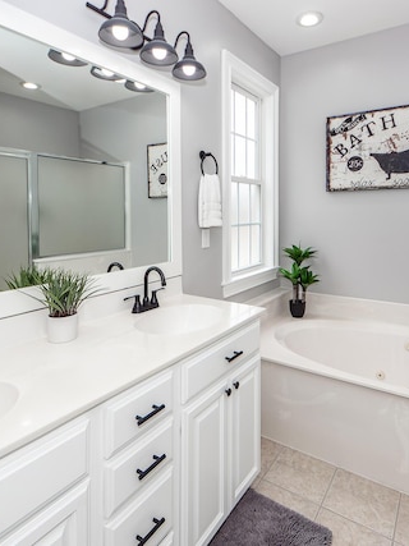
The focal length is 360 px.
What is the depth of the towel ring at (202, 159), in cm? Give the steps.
Edges: (202, 150), (202, 174)
True span ≈ 14.3 cm
Span in pixels = 174 − 150 = 24 px
Distance from the camera = focal length × true span / span in pixels = 360 × 14.3 / 24 = 214.5 cm
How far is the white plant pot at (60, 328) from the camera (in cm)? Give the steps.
Edges: (47, 328), (78, 328)
True span ≈ 11.3 cm
Span in pixels = 78 − 47 = 31 px
Distance from the camera = focal length × true span / span in pixels = 360 × 11.3 / 31 = 131.2 cm
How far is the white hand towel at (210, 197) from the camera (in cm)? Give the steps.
Edges: (210, 173), (210, 228)
True span ≈ 31.7 cm
Span in pixels = 228 − 173 = 55 px
Distance from the camera = focal length × true span / span in pixels = 360 × 31.7 / 55 = 207.5 cm
